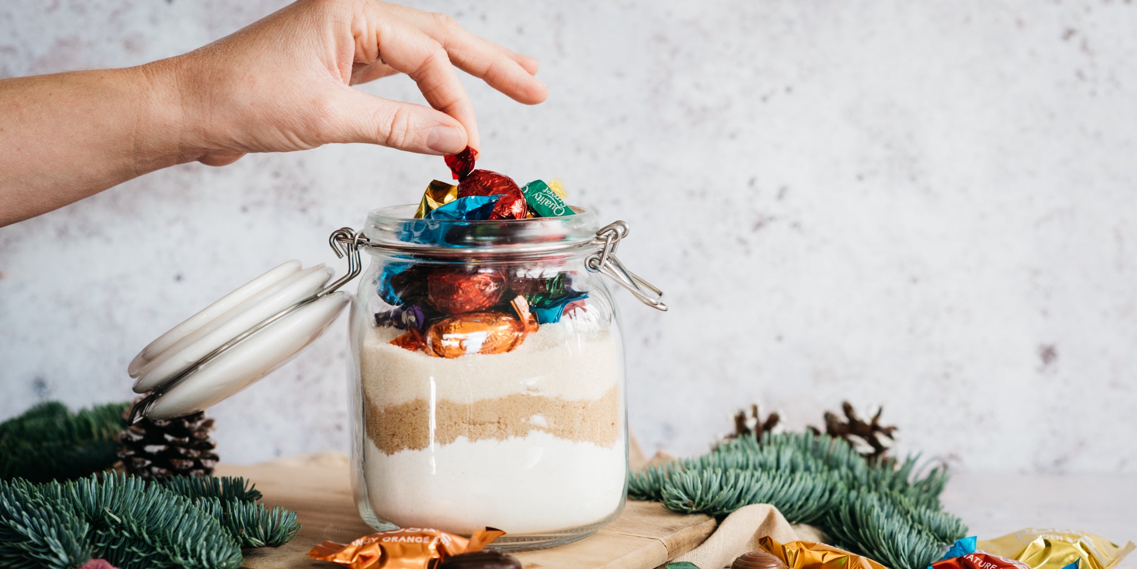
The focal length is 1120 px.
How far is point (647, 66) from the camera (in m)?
0.806
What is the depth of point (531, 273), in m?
0.466
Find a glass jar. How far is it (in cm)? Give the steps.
Position in the image: (489, 377)
Edges: (472, 223), (509, 548)
Span in pixels = √((509 - 472)² + (548 - 223)²) = 327 px
Actual span ≈ 13.0 cm
Distance = focal length · actual span / span in pixels = 1120 · 13.0 / 327 = 44.5 cm
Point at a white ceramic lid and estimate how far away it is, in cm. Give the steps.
Position in the image: (234, 340)
Edges: (141, 409), (330, 276)
Span in pixels = √((330 - 141)² + (409 - 276)²) = 231 px
Actual span ≈ 9.4 cm
Distance = focal length · actual span / span in pixels = 1120 · 9.4 / 231 = 45.6 cm
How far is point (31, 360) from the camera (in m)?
0.805
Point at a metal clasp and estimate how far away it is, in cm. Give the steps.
Position in the image: (619, 269)
Edges: (596, 232), (664, 311)
Span in pixels = √((664 - 596)² + (311 - 232)²) = 104 px
Actual span ≈ 4.5 cm
Distance = focal length · actual span / span in pixels = 1120 · 4.5 / 104 = 48.5 cm
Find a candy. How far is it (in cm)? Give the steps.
Position in the image: (474, 335)
Edges: (424, 339), (524, 329)
Span in pixels = √((524 - 424)² + (339 - 329)²) = 100 px
Actual span ≈ 3.9 cm
Distance = focal length · actual span / span in pixels = 1120 · 3.9 / 100 = 43.7 cm
